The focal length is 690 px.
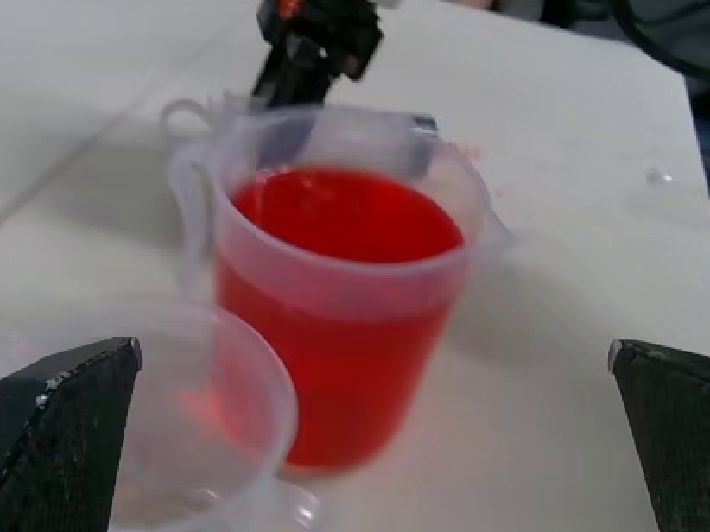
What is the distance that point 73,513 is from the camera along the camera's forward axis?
0.072 m

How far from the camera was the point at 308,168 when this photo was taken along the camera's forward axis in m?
0.259

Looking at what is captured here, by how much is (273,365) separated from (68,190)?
22.2cm

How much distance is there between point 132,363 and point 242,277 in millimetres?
107

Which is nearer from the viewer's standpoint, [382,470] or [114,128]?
[382,470]

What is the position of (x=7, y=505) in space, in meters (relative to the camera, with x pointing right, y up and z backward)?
(-0.032, -0.022, -0.059)

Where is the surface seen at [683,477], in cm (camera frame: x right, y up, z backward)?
(4.0, -2.6, -8.3)

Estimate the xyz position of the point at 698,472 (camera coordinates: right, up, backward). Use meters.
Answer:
(0.040, -0.024, -0.080)

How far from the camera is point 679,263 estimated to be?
401mm

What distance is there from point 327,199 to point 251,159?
3.3cm

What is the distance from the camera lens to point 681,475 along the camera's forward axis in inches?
3.30

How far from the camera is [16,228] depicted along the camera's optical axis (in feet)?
1.064

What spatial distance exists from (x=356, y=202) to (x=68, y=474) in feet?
0.648

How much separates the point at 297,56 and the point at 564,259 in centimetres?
17.8

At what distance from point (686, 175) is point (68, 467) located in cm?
50.0

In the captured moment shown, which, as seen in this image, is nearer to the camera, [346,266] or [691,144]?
[346,266]

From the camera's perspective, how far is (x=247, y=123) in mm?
245

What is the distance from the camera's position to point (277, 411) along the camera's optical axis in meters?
0.187

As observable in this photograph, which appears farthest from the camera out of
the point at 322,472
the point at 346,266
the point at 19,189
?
the point at 19,189

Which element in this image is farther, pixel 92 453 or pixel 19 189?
pixel 19 189

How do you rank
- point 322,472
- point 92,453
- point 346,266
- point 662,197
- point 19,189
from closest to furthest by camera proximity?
1. point 92,453
2. point 346,266
3. point 322,472
4. point 19,189
5. point 662,197

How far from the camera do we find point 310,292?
19.8 cm

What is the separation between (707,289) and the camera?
38.6cm
